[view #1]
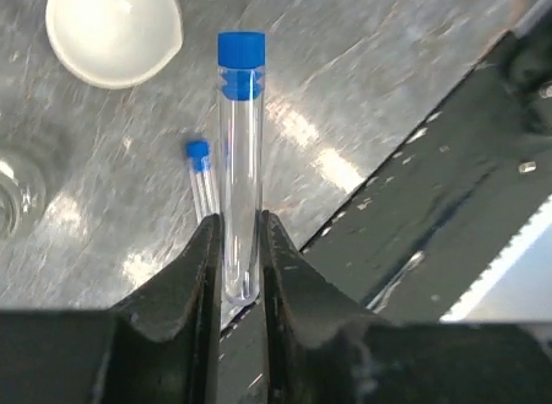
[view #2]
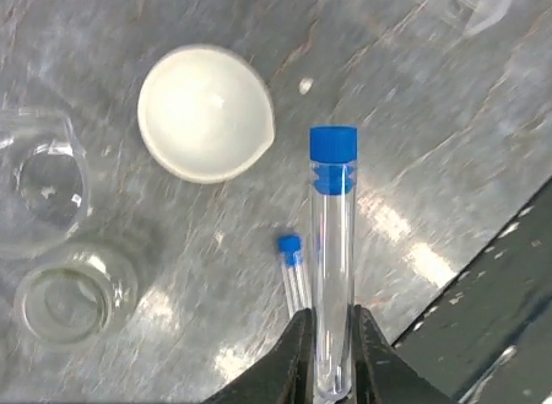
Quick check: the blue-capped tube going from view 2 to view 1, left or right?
left
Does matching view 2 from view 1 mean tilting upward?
yes
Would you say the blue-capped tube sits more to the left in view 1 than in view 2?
yes
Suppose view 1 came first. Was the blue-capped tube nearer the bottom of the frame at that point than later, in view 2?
no
